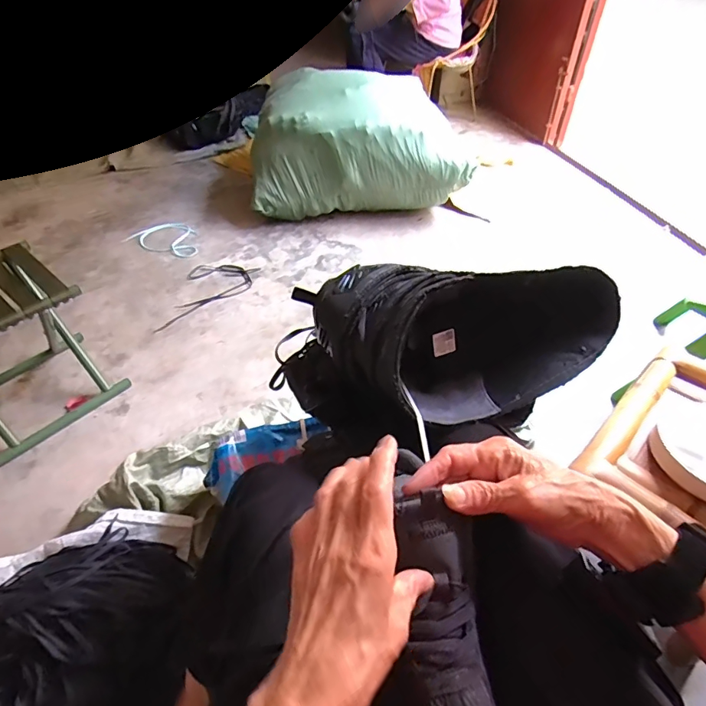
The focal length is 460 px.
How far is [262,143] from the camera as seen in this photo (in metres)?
1.512

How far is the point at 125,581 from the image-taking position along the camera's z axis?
2.237 feet

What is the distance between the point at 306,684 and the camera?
0.234 metres

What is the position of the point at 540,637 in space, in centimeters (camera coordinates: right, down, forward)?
(13.8, 20.9, 33.6)

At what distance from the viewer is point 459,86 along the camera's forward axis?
2443mm

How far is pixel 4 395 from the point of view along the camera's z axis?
3.615 feet

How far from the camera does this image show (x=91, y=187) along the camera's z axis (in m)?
1.905

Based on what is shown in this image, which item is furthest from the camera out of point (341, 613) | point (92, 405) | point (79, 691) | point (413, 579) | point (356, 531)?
point (92, 405)

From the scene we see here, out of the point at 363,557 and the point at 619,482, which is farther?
the point at 619,482

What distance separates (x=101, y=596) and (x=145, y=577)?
0.200 feet

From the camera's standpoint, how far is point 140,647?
647 mm

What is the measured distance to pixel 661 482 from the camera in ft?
2.134

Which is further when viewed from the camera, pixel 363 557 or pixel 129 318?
pixel 129 318

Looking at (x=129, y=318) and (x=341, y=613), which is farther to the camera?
(x=129, y=318)

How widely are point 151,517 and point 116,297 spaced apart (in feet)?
2.710

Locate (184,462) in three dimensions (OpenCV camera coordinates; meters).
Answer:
(-0.324, 0.212, 0.882)

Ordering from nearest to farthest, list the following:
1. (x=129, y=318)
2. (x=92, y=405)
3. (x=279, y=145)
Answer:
(x=92, y=405), (x=129, y=318), (x=279, y=145)

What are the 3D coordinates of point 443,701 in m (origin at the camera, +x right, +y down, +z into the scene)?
(0.059, 0.225, 0.296)

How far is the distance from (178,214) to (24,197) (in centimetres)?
67.8

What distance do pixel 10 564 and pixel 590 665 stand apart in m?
0.891

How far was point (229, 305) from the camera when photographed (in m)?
1.334

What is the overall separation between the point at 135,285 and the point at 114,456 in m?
0.635

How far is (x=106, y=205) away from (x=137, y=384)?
1034 millimetres
